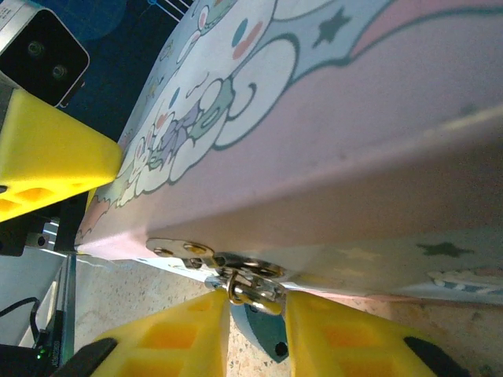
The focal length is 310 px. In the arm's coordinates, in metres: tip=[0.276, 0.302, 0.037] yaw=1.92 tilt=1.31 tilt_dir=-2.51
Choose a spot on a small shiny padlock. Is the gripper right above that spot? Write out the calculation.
Small shiny padlock: at (253, 287)
Spot straight below the gripper: (257, 305)
Error right in the image: about 0.007 m
Error up in the image: about 0.001 m
Image right, in the arm's axes = (cos(yaw), sin(yaw)) = (cos(1.92), sin(1.92)) = (-0.342, 0.940)
Image up, in the arm's axes = (-sin(yaw), cos(yaw)) = (-0.940, -0.342)
Move = error right * image right + error up * image up = 0.007 * (-0.342, 0.940) + 0.001 * (-0.940, -0.342) = (-0.003, 0.006) m
Goal = tip + move = (0.276, 0.302) + (-0.003, 0.006) = (0.273, 0.308) m
Distance to move = sqrt((-0.003)^2 + 0.006^2) = 0.007 m
Lined up (within 0.02 m)? 0.007 < 0.02, so yes
